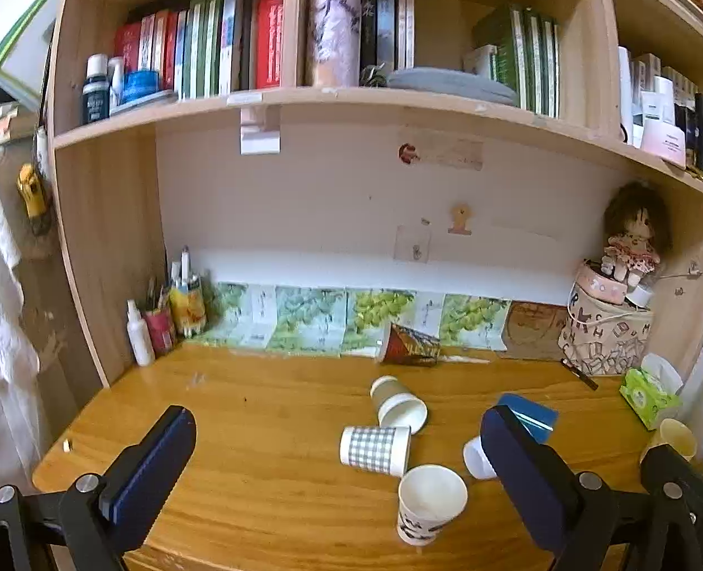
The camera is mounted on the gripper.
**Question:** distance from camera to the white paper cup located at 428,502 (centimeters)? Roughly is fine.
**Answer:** 29 centimetres

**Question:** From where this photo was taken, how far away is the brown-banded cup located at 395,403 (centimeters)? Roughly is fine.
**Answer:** 45 centimetres

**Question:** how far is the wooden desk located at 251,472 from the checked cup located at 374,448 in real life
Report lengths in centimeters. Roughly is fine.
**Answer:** 17 centimetres

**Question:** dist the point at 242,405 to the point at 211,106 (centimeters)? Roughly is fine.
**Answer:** 44 centimetres

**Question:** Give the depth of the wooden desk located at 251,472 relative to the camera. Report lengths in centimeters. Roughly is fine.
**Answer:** 39 centimetres

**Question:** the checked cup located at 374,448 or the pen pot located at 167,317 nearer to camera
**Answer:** The checked cup

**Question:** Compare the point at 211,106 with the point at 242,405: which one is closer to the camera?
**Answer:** The point at 211,106

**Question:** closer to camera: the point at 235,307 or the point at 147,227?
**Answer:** The point at 147,227

